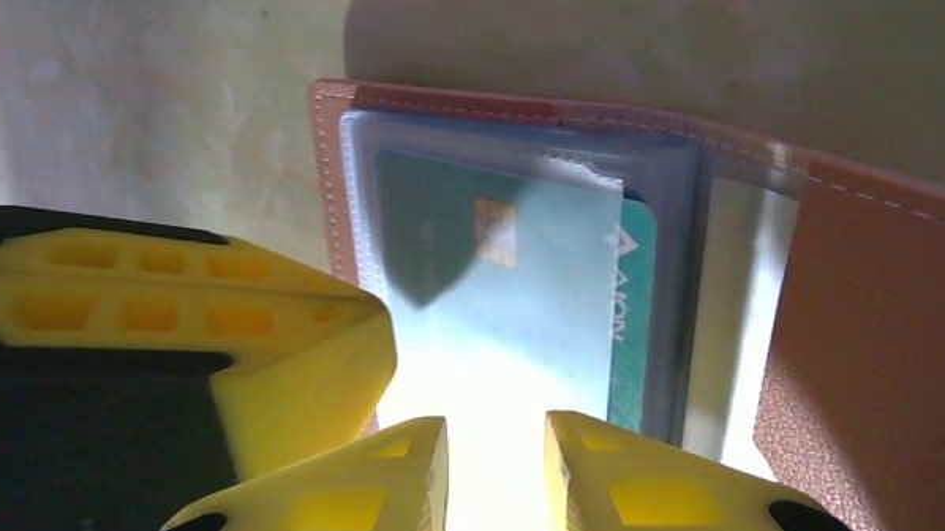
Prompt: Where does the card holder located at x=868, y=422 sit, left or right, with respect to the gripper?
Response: Right.

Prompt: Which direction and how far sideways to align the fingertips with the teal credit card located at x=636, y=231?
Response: Close to 19 millimetres right.

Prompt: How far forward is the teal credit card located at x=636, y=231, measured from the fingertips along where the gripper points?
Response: 6 millimetres forward.

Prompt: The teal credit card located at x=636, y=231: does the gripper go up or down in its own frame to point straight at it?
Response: Go up.

